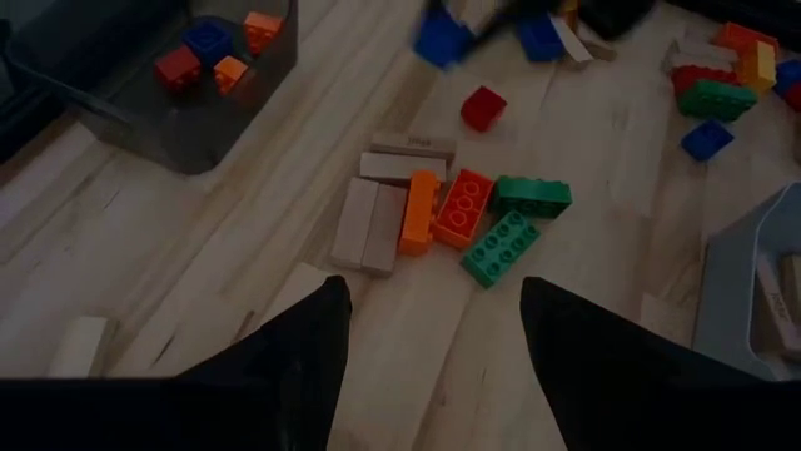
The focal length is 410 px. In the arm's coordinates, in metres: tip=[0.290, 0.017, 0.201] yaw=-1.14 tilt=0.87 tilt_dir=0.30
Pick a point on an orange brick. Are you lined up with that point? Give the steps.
Orange brick: at (423, 188)
Going straight down, the gripper lands at: (374, 397)
Offset right in the picture ≈ 0.032 m
Offset up in the picture ≈ 0.153 m
Picture right, in the arm's axes = (cos(yaw), sin(yaw)) = (cos(-1.14), sin(-1.14)) = (0.418, -0.909)
Picture up, in the arm's axes = (-sin(yaw), cos(yaw)) = (0.909, 0.418)
Move = offset right × picture right + offset up × picture up = 0.032 × (0.418, -0.909) + 0.153 × (0.909, 0.418) = (0.152, 0.035) m
New position = tip + move = (0.290, 0.017) + (0.152, 0.035) = (0.442, 0.052) m
Distance to move = √(0.152² + 0.035²) = 0.156 m
Lined up (within 0.02 m)? 0.156 ≥ 0.02, so no
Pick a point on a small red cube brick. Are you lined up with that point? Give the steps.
Small red cube brick: at (482, 108)
Going straight down, the gripper lands at: (374, 397)
Offset right in the picture ≈ 0.092 m
Offset up in the picture ≈ 0.253 m
Picture right, in the arm's axes = (cos(yaw), sin(yaw)) = (cos(-1.14), sin(-1.14)) = (0.418, -0.909)
Picture up, in the arm's axes = (-sin(yaw), cos(yaw)) = (0.909, 0.418)
Move = offset right × picture right + offset up × picture up = 0.092 × (0.418, -0.909) + 0.253 × (0.909, 0.418) = (0.268, 0.022) m
New position = tip + move = (0.290, 0.017) + (0.268, 0.022) = (0.558, 0.039) m
Distance to move = √(0.268² + 0.022²) = 0.269 m
Lined up (within 0.02 m)? 0.269 ≥ 0.02, so no
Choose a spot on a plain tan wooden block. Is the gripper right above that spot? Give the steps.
Plain tan wooden block: at (363, 188)
Going straight down, the gripper lands at: (374, 397)
Offset right in the picture ≈ -0.016 m
Offset up in the picture ≈ 0.161 m
Picture right, in the arm's axes = (cos(yaw), sin(yaw)) = (cos(-1.14), sin(-1.14)) = (0.418, -0.909)
Picture up, in the arm's axes = (-sin(yaw), cos(yaw)) = (0.909, 0.418)
Move = offset right × picture right + offset up × picture up = -0.016 × (0.418, -0.909) + 0.161 × (0.909, 0.418) = (0.140, 0.082) m
New position = tip + move = (0.290, 0.017) + (0.140, 0.082) = (0.430, 0.099) m
Distance to move = √(0.140² + 0.082²) = 0.162 m
Lined up (within 0.02 m)? 0.162 ≥ 0.02, so no
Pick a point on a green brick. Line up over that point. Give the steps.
Green brick: at (488, 258)
Going straight down, the gripper lands at: (374, 397)
Offset right in the picture ≈ 0.085 m
Offset up in the picture ≈ 0.101 m
Picture right, in the arm's axes = (cos(yaw), sin(yaw)) = (cos(-1.14), sin(-1.14)) = (0.418, -0.909)
Picture up, in the arm's axes = (-sin(yaw), cos(yaw)) = (0.909, 0.418)
Move = offset right × picture right + offset up × picture up = 0.085 × (0.418, -0.909) + 0.101 × (0.909, 0.418) = (0.127, -0.035) m
New position = tip + move = (0.290, 0.017) + (0.127, -0.035) = (0.417, -0.018) m
Distance to move = √(0.127² + (-0.035)²) = 0.132 m
Lined up before moving (within 0.02 m)? 0.132 ≥ 0.02, so no
